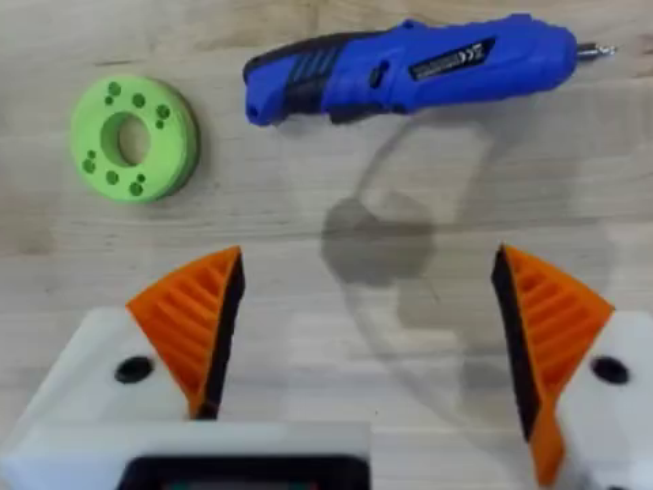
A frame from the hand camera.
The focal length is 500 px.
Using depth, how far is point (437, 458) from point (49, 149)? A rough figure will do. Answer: 37 centimetres
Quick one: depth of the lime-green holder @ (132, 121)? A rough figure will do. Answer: 37 centimetres
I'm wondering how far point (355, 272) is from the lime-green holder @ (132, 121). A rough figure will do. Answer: 20 centimetres
